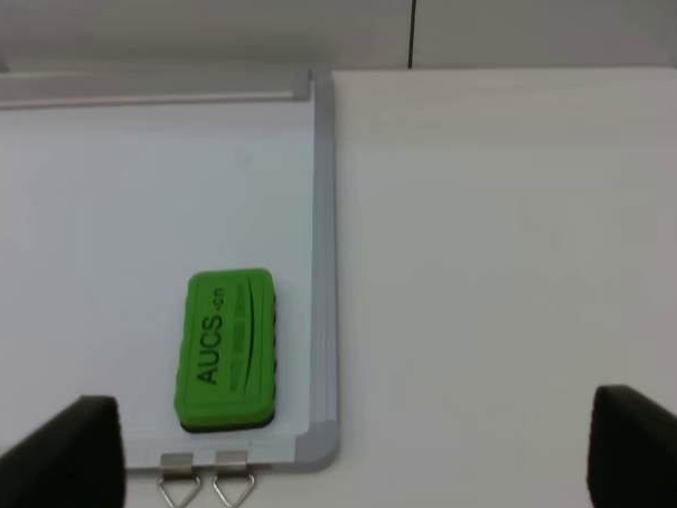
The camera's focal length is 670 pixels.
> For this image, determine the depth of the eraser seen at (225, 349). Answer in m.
0.41 meters
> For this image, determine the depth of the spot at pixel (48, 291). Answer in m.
0.48 meters
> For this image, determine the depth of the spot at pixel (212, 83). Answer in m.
0.62 meters
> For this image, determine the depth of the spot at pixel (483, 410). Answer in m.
0.40 meters
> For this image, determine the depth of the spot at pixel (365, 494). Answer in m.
0.38 meters
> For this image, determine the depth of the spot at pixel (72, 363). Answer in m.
0.44 meters
